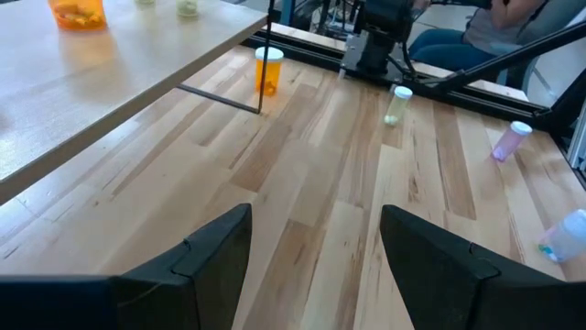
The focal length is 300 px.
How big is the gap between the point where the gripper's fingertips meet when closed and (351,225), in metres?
0.23

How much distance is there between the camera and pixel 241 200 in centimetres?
33.2

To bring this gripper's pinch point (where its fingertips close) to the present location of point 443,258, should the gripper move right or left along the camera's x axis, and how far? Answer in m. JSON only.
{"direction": "right", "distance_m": 0.026}

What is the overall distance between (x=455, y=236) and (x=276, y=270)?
222 mm

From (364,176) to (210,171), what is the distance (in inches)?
7.76

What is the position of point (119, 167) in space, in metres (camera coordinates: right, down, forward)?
(-0.202, 0.000, 0.339)

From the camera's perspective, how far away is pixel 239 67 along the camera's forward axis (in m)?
0.56

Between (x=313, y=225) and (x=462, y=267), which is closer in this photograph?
(x=462, y=267)

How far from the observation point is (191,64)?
24.8 cm

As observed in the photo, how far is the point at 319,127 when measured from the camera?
45.7 centimetres

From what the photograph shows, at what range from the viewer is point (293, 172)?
0.38m

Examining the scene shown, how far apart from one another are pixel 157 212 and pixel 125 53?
0.15 meters

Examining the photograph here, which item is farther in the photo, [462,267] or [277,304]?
[277,304]

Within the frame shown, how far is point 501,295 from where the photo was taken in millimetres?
55

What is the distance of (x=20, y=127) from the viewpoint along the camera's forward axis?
0.16 m

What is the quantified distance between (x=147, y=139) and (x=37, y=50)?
16.5 centimetres

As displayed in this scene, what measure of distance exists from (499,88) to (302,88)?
0.47m

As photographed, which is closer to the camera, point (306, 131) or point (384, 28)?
point (306, 131)

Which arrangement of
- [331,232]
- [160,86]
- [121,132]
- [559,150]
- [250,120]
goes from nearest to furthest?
[160,86]
[331,232]
[121,132]
[250,120]
[559,150]

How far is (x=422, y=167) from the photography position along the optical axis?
0.42m

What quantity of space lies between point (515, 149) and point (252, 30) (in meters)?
0.42

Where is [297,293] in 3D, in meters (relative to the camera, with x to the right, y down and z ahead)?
(0.002, 0.113, 0.266)

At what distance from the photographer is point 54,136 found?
161 mm

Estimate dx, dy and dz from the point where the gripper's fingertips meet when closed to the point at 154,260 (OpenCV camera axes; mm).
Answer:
(-41, 1, -46)

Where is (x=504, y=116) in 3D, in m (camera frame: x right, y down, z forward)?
(0.402, -0.097, 0.566)

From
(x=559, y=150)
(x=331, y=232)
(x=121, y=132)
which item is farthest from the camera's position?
(x=559, y=150)

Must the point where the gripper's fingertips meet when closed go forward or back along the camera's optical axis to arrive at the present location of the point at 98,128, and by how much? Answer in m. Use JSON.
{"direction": "forward", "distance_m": 0.068}
